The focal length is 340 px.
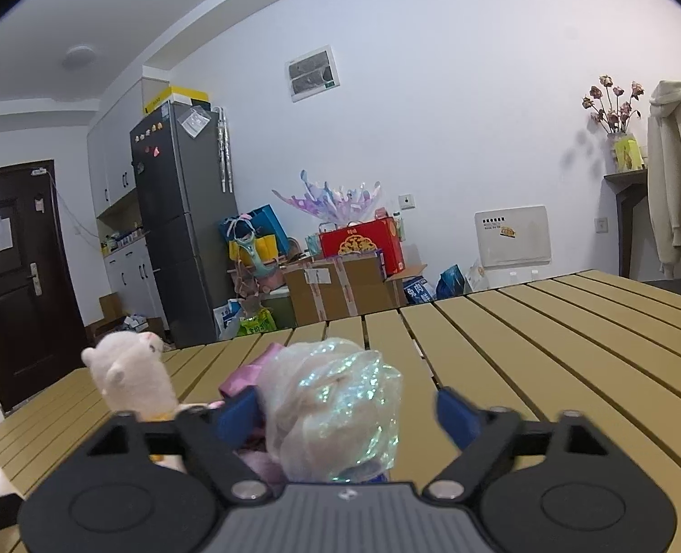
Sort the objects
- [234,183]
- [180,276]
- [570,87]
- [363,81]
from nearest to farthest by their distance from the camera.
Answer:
[570,87], [363,81], [180,276], [234,183]

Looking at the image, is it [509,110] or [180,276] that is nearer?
[509,110]

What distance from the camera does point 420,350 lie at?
0.38 meters

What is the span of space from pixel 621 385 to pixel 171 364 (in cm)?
63.1

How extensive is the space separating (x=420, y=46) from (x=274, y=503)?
2348mm

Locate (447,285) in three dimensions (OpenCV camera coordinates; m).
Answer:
(0.581, 0.043, 1.772)

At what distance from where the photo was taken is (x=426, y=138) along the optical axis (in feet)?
6.19

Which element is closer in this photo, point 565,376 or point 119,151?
point 565,376

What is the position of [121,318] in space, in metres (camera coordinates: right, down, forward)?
(-2.236, 0.366, 2.876)

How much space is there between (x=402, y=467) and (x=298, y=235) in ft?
7.09

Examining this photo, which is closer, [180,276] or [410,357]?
[410,357]

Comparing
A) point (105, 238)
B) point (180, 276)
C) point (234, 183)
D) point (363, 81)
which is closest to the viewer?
point (363, 81)

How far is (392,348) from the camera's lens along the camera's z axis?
400mm

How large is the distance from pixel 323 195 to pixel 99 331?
8.322 ft

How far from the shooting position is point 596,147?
1.46 meters

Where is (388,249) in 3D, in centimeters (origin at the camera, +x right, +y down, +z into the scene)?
(23.6, -13.4, 165.3)

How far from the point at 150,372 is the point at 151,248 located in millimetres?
2408

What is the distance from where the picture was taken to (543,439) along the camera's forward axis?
73 millimetres

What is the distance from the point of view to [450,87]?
1750 mm

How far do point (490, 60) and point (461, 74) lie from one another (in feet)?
0.73

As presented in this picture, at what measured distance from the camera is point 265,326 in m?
2.03

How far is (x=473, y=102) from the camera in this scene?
1721mm

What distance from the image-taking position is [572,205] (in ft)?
5.29
